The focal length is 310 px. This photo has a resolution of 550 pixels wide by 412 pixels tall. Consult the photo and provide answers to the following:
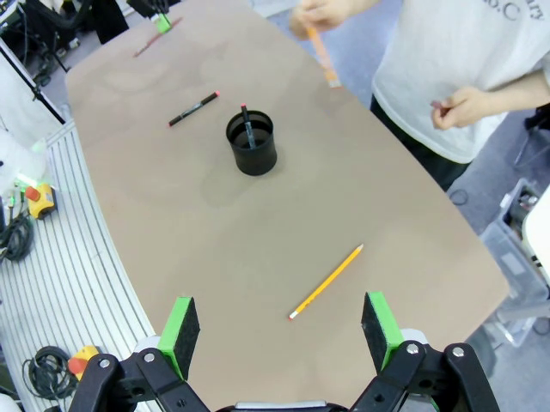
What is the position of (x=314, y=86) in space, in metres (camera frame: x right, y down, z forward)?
(0.090, -0.290, 0.664)

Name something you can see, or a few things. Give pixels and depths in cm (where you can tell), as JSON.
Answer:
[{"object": "yellow pencil", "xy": [327, 281], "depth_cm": 51.3}, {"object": "orange pencil", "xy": [322, 51]}, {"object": "black mesh pen holder", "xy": [253, 160]}]

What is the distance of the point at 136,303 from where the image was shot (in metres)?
0.665

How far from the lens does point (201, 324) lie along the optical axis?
50.9 cm

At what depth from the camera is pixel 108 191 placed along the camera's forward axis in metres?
0.613

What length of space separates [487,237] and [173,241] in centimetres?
144.8

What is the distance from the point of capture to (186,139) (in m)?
0.640

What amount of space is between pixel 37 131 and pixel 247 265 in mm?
2038

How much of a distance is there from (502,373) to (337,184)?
4.992 feet

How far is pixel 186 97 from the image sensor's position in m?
0.682

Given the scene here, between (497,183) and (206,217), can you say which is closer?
(206,217)

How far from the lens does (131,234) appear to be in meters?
0.576

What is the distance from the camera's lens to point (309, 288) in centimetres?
51.8

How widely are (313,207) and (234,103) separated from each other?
0.300 m

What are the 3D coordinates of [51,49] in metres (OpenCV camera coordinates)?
(-2.150, -1.582, 2.122)

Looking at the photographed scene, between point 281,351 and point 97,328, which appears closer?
point 281,351

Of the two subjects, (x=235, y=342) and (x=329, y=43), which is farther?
(x=329, y=43)

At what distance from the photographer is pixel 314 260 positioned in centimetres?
53.4
